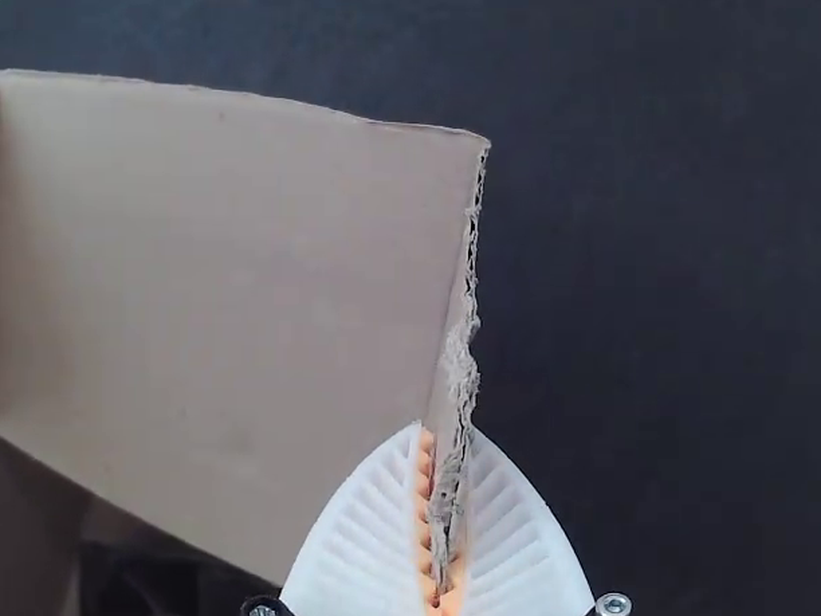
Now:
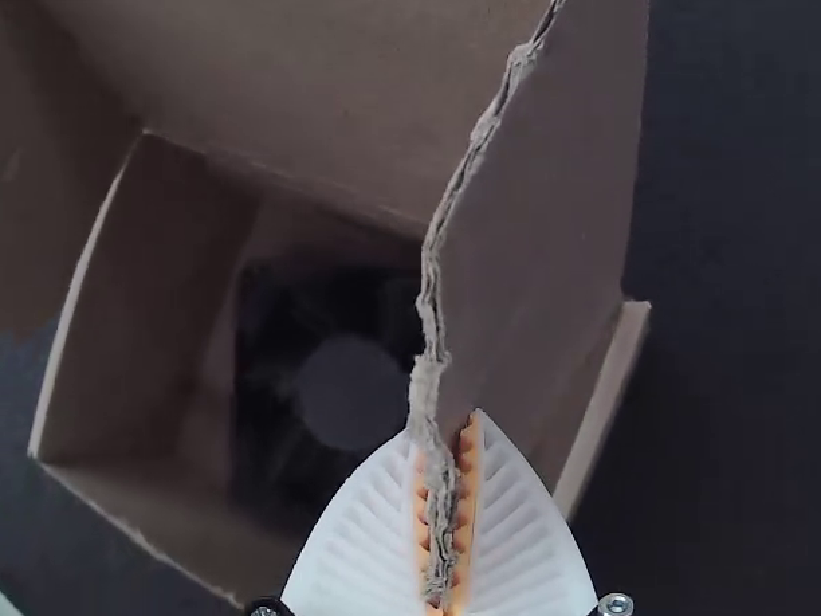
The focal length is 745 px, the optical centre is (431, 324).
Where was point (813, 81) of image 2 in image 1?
[622, 330]
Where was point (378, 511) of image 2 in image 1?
moved
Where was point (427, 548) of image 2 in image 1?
moved
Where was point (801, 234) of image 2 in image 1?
[601, 498]
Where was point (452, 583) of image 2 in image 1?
moved
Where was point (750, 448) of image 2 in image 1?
out of view
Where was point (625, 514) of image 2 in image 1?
out of view
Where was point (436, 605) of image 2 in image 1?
moved
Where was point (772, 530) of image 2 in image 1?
out of view
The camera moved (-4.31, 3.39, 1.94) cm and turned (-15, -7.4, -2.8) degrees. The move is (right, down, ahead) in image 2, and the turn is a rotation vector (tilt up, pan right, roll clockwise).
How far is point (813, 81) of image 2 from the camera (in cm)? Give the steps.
Same point in image 1: (622, 330)
Lens distortion: too large to triangulate
Estimated depth ≈ 25.1 cm
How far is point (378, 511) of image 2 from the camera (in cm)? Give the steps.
Same point in image 1: it moved, so can't triangulate
Estimated depth ≈ 12.2 cm
